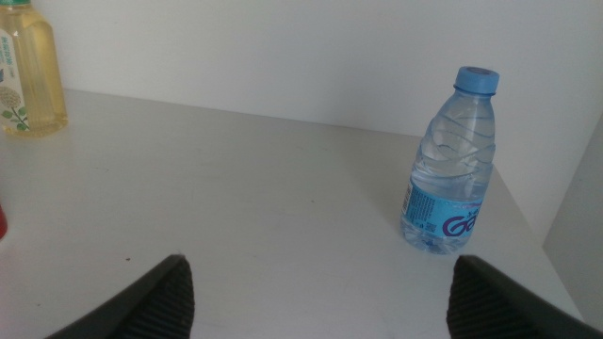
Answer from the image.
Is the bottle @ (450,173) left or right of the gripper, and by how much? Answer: 116 mm to the right
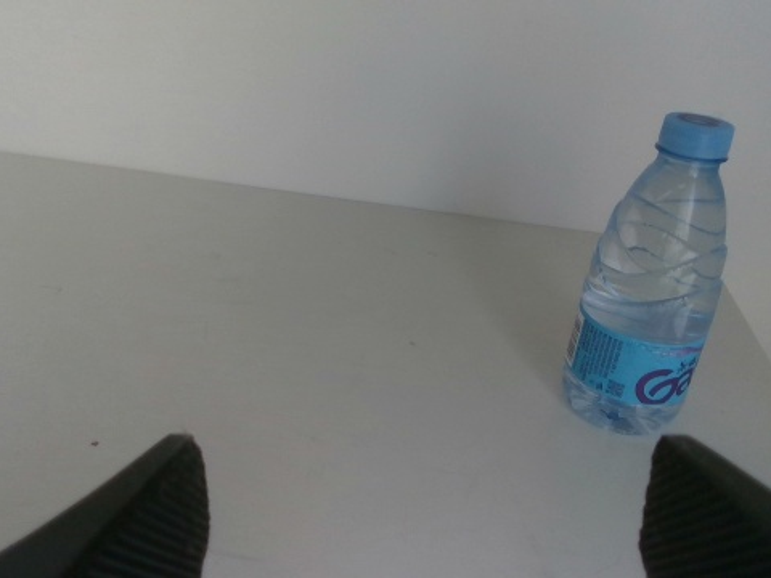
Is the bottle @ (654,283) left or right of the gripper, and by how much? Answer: 118 mm to the right
